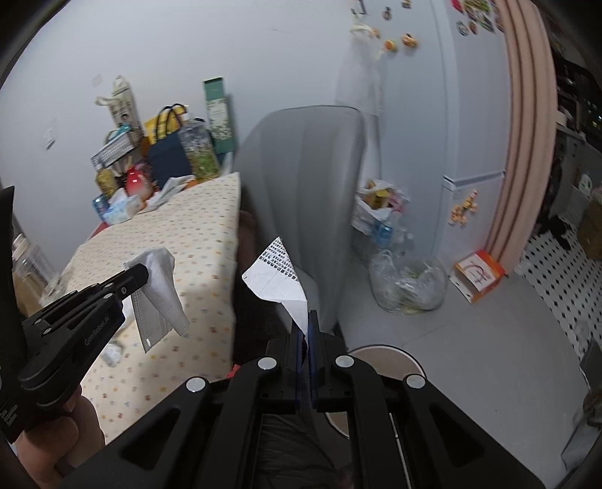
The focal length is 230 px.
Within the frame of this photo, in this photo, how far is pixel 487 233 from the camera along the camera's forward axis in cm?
95.0

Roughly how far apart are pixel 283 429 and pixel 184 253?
1.065ft

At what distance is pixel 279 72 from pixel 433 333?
4.440 feet

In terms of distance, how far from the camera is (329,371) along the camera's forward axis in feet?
0.255

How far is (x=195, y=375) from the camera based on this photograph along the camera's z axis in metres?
0.203

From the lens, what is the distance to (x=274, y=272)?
12.8 cm

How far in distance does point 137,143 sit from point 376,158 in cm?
120.6

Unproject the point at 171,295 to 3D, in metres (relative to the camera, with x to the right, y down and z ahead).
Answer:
(-0.123, 0.035, 0.192)

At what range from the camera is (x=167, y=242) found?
41.4 centimetres

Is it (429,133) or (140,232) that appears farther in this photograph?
(429,133)

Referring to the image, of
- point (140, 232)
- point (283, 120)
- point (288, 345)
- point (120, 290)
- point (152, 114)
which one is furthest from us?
point (152, 114)

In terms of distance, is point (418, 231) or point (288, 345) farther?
point (418, 231)

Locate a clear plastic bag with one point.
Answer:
[408,282]

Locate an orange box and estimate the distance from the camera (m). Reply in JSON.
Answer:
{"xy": [480, 274], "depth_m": 0.903}

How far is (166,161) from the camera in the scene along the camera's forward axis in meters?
0.637

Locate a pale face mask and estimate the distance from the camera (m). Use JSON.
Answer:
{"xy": [160, 301], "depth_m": 0.184}

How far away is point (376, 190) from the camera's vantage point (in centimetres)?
108.9

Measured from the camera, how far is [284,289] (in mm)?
122

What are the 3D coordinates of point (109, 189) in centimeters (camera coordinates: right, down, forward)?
(-80.6, -29.0, 69.1)

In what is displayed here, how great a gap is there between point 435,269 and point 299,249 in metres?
0.549
